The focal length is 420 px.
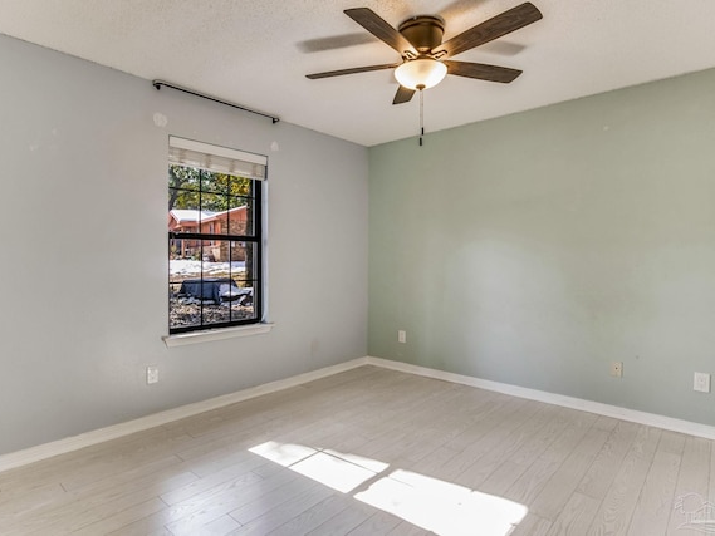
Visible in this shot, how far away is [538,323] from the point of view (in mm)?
3483

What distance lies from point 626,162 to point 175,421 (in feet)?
12.2

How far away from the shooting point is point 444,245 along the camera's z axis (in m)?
4.04

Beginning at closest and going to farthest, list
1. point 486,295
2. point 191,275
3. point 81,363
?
1. point 81,363
2. point 191,275
3. point 486,295

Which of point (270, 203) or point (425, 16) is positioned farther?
point (270, 203)

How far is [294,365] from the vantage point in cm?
386

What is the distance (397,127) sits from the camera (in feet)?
13.0

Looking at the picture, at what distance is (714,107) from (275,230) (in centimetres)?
323

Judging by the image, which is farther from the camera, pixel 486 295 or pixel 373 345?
pixel 373 345

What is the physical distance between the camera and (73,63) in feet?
8.18

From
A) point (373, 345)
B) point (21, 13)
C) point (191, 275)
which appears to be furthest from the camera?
point (373, 345)

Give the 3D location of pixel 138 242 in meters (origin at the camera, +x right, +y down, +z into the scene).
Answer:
(-1.49, -0.17, 2.79)

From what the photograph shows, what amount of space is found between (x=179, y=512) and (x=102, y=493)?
1.52 feet

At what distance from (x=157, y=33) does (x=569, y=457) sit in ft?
11.0

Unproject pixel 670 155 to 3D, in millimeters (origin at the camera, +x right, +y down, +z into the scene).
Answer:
(2121, -769, 2923)

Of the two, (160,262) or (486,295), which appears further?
(486,295)

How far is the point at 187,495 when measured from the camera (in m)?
2.01

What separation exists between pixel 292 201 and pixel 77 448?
2.43m

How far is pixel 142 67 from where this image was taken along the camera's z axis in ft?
8.65

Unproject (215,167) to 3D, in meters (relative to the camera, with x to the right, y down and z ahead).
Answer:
(-1.10, -0.78, 3.21)

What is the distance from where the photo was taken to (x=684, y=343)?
113 inches

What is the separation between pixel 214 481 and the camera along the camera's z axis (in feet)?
7.03

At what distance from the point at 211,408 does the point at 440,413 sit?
173 centimetres
